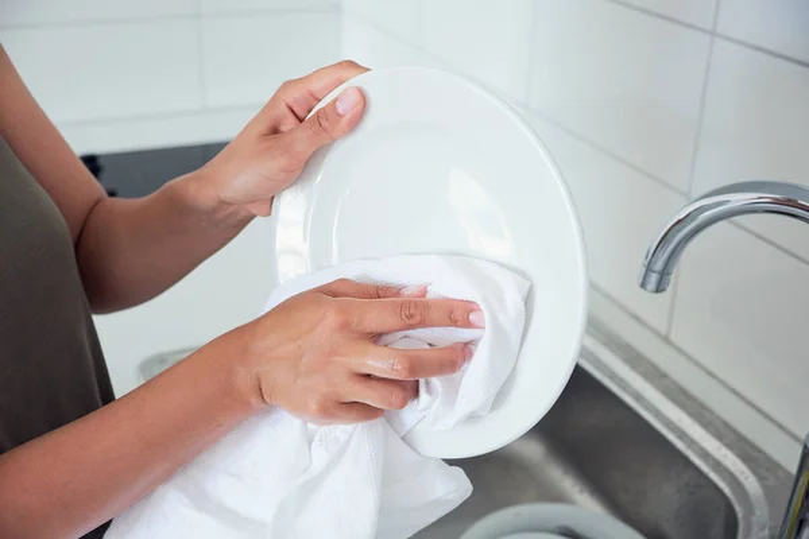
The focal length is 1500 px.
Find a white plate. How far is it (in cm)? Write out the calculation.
Location: (449, 208)
Opposite edges: (352, 81), (562, 388)
Size in the image = sqrt((562 - 352)^2 + (388 - 81)^2) = 372 px
Real size: about 24.5 cm
Distance = focal length * real size / size in the image = 1500 * 24.5 / 372 = 98.8 cm
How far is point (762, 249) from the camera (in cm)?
110.5
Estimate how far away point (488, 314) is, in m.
0.927
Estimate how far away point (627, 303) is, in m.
1.277
